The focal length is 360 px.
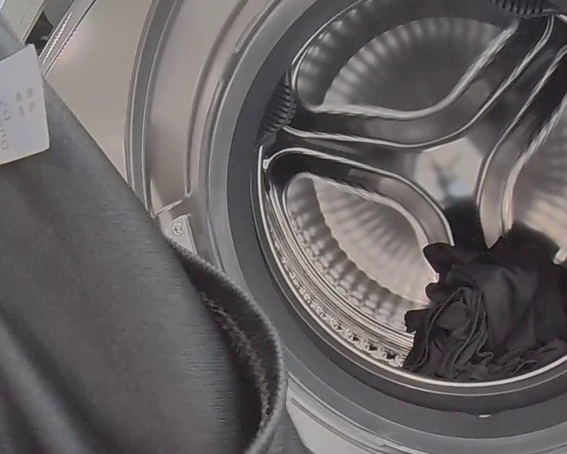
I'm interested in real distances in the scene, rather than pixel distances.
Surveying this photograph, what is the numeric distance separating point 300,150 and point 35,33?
366mm

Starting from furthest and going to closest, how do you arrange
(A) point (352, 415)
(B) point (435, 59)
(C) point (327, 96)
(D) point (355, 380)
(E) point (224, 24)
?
1. (C) point (327, 96)
2. (B) point (435, 59)
3. (D) point (355, 380)
4. (A) point (352, 415)
5. (E) point (224, 24)

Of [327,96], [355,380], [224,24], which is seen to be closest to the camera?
[224,24]

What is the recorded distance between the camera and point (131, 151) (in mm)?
279

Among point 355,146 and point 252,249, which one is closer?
point 252,249

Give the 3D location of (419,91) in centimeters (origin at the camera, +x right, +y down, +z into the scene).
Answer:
(16.8, -16.5, 45.6)

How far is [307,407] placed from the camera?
0.896ft

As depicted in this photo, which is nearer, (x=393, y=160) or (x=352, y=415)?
(x=352, y=415)

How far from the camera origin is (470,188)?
44.3 cm

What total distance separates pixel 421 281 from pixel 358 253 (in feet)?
0.314

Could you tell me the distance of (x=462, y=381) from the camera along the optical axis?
297 millimetres

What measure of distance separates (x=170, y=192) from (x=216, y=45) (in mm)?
113

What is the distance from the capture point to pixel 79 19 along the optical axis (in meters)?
0.258

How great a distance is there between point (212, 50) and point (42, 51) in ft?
0.599

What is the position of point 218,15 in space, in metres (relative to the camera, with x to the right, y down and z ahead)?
(-0.033, -0.139, 0.229)

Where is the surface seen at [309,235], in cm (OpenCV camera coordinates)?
(3.9, 1.2, 56.6)

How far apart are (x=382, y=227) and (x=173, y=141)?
1.075 feet

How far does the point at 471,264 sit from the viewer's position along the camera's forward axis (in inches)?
14.19

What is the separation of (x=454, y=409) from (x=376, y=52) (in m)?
0.413

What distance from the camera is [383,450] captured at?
9.91 inches

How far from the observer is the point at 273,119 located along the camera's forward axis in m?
0.284

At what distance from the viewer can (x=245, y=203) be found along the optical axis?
0.286 m

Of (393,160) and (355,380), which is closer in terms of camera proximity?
(355,380)
